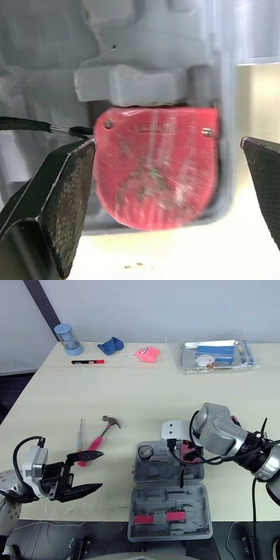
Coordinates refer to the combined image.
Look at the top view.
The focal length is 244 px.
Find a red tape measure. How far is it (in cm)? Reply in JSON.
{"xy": [155, 168], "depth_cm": 11.2}
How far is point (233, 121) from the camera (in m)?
0.12
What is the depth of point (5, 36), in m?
0.11
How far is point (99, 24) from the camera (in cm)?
10.8
